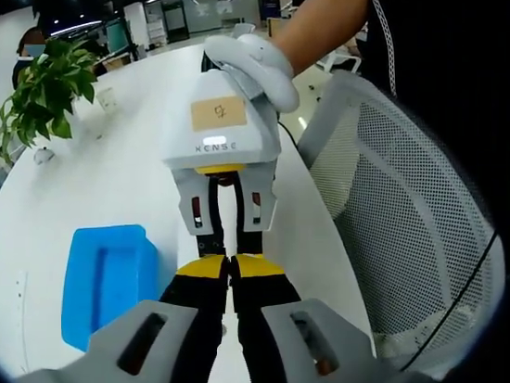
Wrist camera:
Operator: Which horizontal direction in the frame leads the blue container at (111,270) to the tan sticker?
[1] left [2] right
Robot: [2]
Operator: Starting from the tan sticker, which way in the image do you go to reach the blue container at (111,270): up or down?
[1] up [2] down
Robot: [2]
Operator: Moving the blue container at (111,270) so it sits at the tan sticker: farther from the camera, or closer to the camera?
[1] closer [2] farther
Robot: [1]
